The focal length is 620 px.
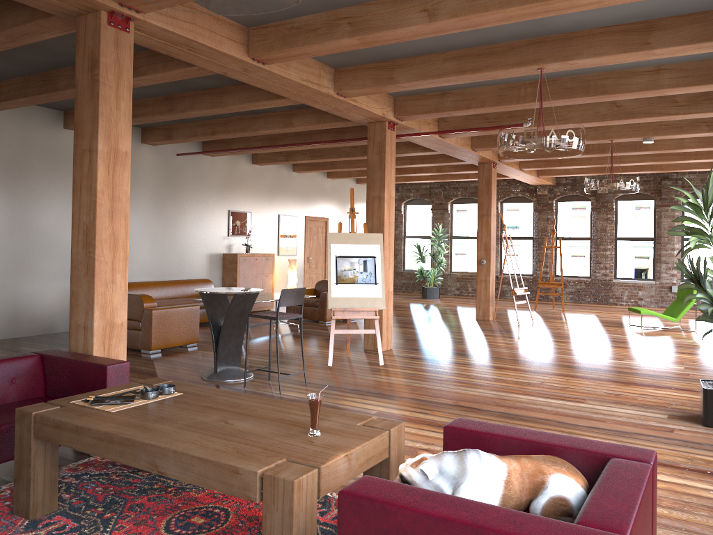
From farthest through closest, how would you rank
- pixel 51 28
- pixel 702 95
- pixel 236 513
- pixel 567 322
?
pixel 567 322, pixel 702 95, pixel 51 28, pixel 236 513

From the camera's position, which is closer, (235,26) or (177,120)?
(235,26)

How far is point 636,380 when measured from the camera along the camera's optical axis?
672 centimetres

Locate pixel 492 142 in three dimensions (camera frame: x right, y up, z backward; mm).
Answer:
(2323, 1647, -10528)

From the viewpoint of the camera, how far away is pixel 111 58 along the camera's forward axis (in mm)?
4547

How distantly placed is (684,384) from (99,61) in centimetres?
639

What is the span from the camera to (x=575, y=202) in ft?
52.7

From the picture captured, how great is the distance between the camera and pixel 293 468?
2344 millimetres

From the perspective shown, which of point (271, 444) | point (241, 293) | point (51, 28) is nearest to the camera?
point (271, 444)

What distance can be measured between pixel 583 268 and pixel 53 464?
1475 cm

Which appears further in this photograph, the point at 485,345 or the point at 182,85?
the point at 485,345

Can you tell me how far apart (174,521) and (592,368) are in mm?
5677

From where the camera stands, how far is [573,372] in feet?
23.2

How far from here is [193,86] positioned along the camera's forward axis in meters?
7.84

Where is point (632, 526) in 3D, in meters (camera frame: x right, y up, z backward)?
(0.81, -0.85, -1.82)

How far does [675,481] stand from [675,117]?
5.56 m

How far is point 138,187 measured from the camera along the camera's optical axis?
1069cm

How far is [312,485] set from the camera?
2.32m

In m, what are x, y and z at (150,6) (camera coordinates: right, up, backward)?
(-1.50, 1.70, -4.51)

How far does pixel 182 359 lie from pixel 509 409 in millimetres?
3988

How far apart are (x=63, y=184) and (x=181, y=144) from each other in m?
2.56

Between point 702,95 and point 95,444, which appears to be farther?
point 702,95

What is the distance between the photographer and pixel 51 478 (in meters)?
3.13
